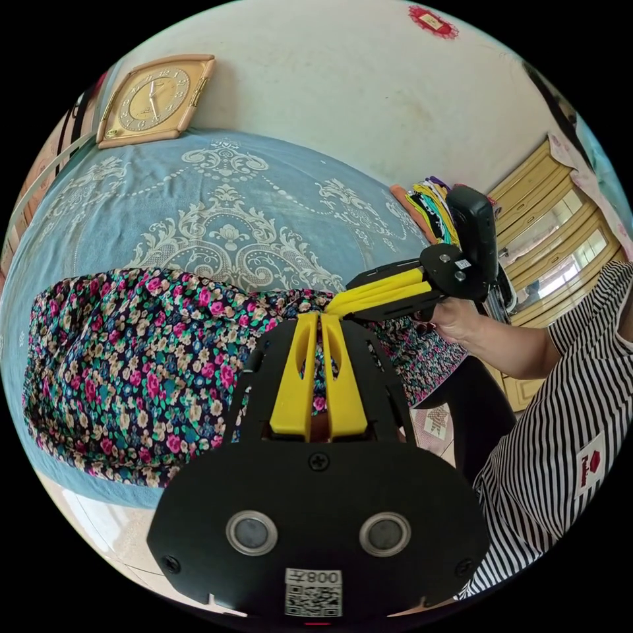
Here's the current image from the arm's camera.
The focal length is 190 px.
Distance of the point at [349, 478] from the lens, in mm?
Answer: around 42mm
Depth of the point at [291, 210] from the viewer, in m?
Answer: around 0.379m
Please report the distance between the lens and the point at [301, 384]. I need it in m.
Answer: around 0.078m
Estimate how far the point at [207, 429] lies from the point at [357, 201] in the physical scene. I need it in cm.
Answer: around 72.9cm
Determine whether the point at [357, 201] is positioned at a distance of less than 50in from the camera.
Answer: yes
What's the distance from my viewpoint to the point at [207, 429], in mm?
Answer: around 151mm
